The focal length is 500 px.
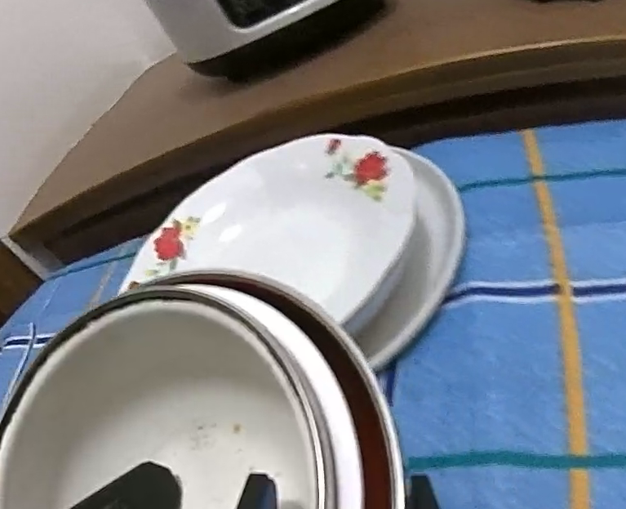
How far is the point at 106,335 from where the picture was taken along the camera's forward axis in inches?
5.38

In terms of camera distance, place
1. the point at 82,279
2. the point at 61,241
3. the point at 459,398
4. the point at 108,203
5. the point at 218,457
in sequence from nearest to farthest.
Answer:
the point at 218,457 → the point at 459,398 → the point at 82,279 → the point at 108,203 → the point at 61,241

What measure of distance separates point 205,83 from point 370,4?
19.1 cm

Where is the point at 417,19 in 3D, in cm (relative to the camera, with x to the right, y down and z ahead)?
(8.3, -20.2, 38.3)

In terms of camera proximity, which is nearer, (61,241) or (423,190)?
(423,190)

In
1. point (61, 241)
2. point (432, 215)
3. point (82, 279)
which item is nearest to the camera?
point (432, 215)

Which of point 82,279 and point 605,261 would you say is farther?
point 82,279

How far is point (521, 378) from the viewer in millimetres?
180

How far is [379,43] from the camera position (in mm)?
370

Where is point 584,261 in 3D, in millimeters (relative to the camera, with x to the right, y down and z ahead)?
(123, -2, 204)

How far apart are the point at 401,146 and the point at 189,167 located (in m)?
0.171

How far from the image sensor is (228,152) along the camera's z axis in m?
0.385

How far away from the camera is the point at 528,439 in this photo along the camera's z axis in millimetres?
161

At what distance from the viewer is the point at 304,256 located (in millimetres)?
273

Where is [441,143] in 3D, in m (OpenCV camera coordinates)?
(0.082, -0.075, 0.316)

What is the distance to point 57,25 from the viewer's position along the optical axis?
609 millimetres

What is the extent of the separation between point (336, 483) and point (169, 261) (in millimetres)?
241

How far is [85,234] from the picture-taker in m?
0.494

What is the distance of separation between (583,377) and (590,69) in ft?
0.690

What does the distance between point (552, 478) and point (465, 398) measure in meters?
0.049

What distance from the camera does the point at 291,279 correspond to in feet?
0.868

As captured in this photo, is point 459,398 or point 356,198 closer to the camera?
point 459,398

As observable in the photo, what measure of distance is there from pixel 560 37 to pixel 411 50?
105 mm
